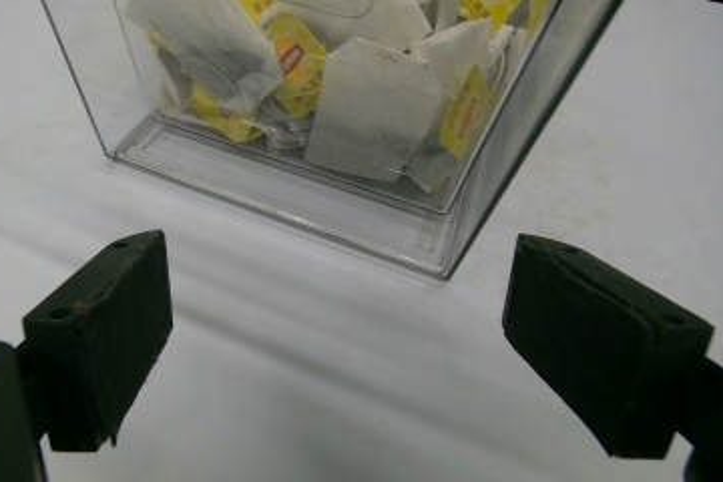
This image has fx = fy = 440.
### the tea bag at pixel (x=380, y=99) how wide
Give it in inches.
Around 1.5 inches across.

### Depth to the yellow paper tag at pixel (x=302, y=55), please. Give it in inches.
That's 6.0 inches.

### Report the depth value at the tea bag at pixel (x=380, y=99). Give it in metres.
It's 0.146 metres away.

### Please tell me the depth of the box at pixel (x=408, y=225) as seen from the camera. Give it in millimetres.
Estimated at 179 millimetres.

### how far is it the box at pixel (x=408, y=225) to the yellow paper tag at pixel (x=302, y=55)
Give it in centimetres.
Around 7.8 centimetres, point to point.

